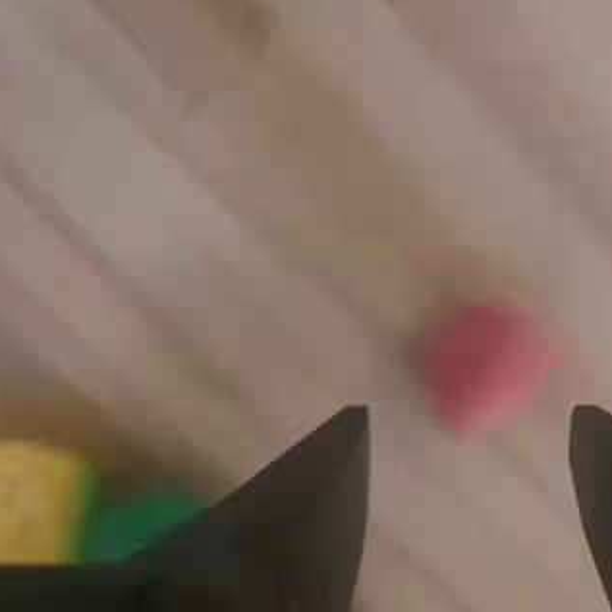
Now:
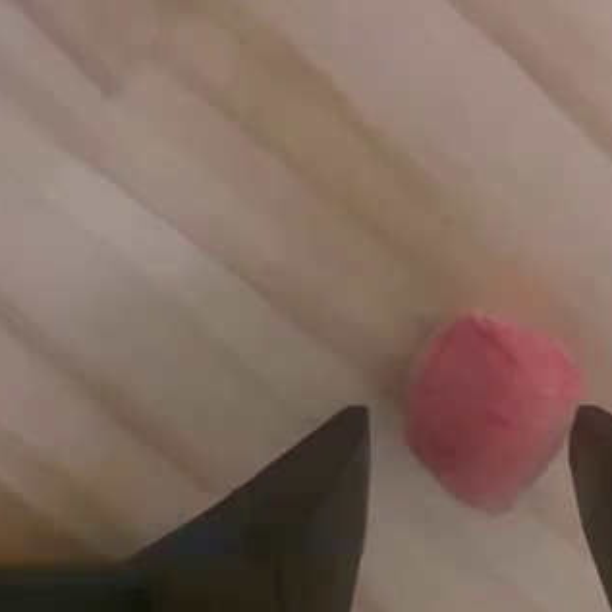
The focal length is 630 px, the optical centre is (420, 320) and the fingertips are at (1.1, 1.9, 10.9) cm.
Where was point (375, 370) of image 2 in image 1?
[384, 336]
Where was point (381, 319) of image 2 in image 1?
[392, 298]
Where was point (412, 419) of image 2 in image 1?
[415, 374]
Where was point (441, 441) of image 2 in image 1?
[433, 390]
